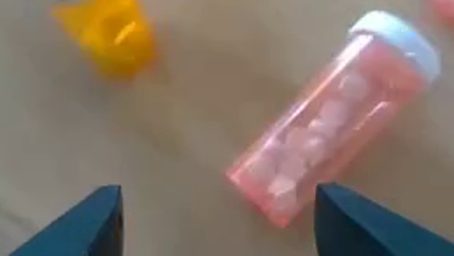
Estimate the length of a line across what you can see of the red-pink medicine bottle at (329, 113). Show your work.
True span ≈ 2.4 cm
Endpoints: (304, 90), (365, 145)
Apparent span = √((365 − 304)² + (145 − 90)²) = 82 px
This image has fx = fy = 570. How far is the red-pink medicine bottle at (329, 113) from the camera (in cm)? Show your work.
Distance = focal length × true span / apparent span = 570 × 2.4 / 82 = 16.7 cm
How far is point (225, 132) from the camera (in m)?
0.176
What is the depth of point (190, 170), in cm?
17.5
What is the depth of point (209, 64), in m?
0.182
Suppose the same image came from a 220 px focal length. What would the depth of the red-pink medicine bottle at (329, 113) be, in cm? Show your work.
Distance = focal length × true span / apparent span = 220 × 2.4 / 82 = 6.4 cm
